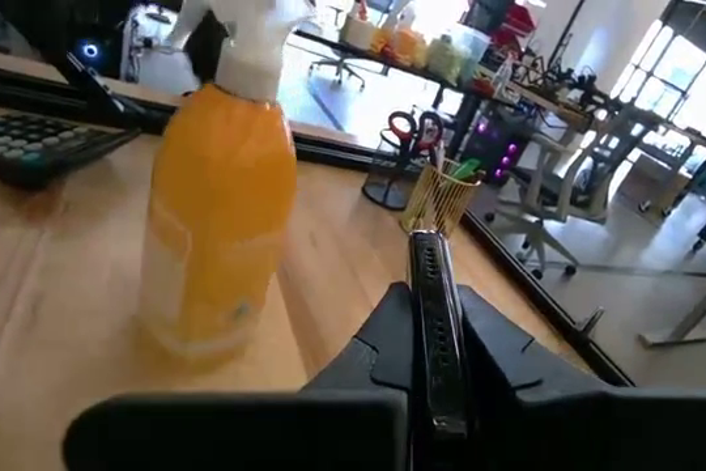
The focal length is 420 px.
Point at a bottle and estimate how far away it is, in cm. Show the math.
Pixel: (220, 211)
Opposite edges: (152, 171), (295, 186)
Span in the image = √((295 - 152)² + (186 - 171)²) = 144 px
Real span ≈ 8.1 cm
Distance from the camera = focal length · real span / span in the image = 420 · 8.1 / 144 = 23.6 cm
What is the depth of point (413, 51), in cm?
240.3
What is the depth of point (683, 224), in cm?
500.0
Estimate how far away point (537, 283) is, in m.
0.59
